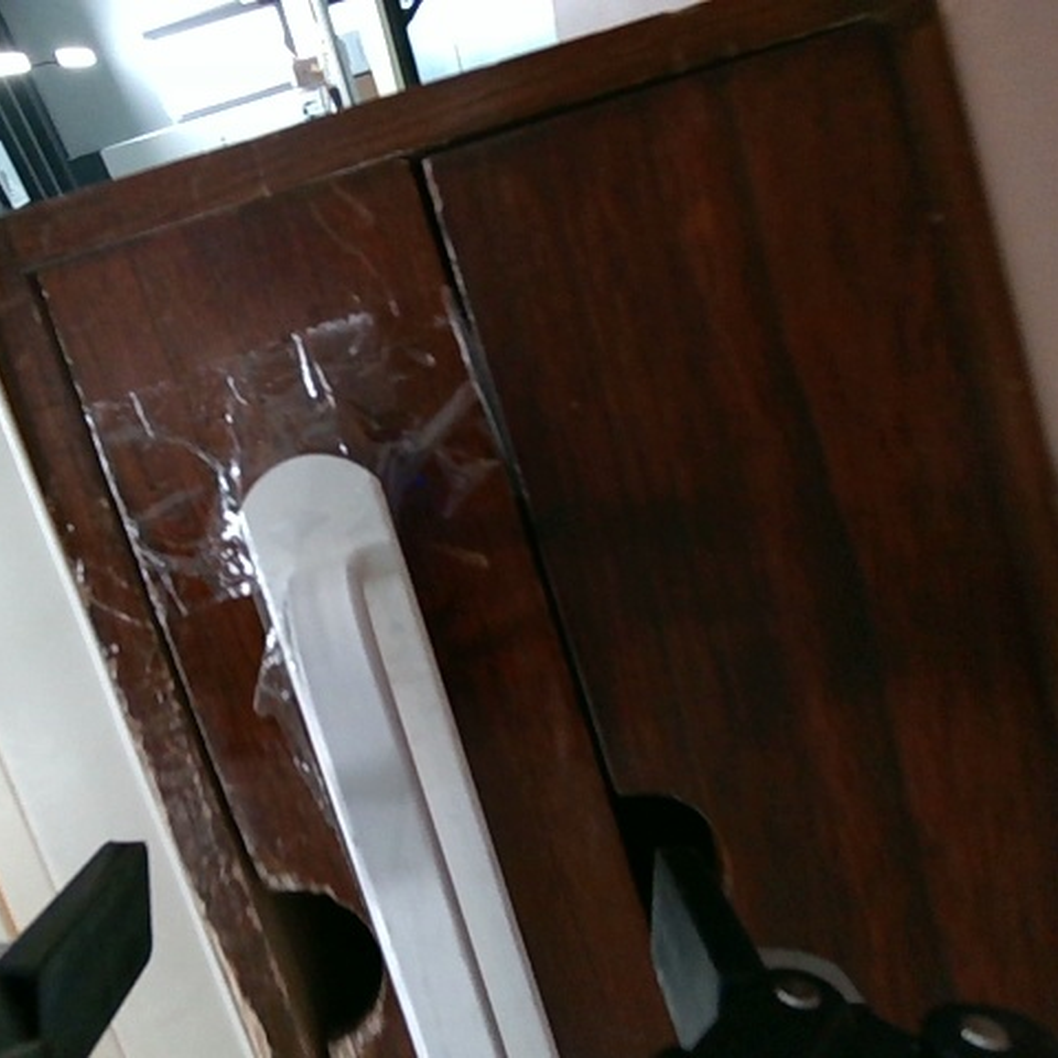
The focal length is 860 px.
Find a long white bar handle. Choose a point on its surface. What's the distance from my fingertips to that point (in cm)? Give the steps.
Where the fingertips would meet: pixel (394, 815), depth ≈ 16.3 cm
Long white bar handle: pixel (331, 574), depth ≈ 17.0 cm
Ahead = object depth − fingertip depth = 17.0 − 16.3 = 0.7 cm
Right of the fingertips ≈ -1.3 cm
Down from the fingertips ≈ -4.6 cm
Distance = √(ahead² + right² + down²) = √(0.7² + (-1.3)² + (-4.6)²) = 4.8 cm
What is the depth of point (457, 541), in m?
0.184
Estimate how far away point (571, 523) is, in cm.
18.6
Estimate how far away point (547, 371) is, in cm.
18.2
